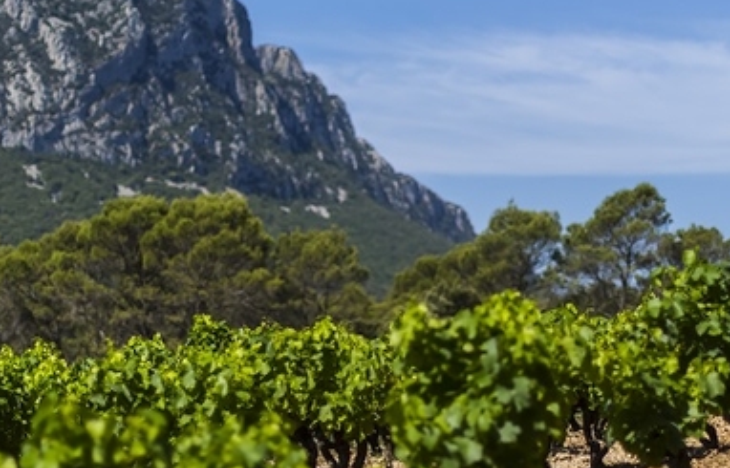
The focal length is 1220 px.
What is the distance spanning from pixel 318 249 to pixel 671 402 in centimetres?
6028

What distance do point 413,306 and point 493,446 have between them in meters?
1.56

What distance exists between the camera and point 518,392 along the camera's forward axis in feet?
37.3

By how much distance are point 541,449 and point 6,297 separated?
195ft

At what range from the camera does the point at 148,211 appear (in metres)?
68.0

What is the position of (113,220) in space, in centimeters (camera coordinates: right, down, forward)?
(-1376, -72, 6738)

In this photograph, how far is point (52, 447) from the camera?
8.70 m

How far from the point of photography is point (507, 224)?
253 feet

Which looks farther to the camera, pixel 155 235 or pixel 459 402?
pixel 155 235

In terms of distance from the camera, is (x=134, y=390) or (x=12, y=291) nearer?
(x=134, y=390)

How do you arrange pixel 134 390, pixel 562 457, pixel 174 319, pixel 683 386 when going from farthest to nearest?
pixel 174 319
pixel 562 457
pixel 134 390
pixel 683 386

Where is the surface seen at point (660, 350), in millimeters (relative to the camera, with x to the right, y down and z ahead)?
(3791, 1498, 15499)

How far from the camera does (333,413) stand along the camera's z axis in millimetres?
22320

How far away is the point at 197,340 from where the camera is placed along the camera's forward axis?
3943cm

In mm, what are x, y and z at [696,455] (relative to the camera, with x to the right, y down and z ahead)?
(7188, 4807, 26108)

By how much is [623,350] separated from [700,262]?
2548 mm

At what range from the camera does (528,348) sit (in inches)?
458

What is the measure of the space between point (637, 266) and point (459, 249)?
1167 cm

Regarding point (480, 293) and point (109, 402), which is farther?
point (480, 293)

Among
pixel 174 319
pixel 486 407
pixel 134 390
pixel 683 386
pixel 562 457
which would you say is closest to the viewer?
pixel 486 407

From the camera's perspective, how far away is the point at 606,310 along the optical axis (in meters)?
71.5

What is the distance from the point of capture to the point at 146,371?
2337cm

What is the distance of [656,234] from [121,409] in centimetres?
5235
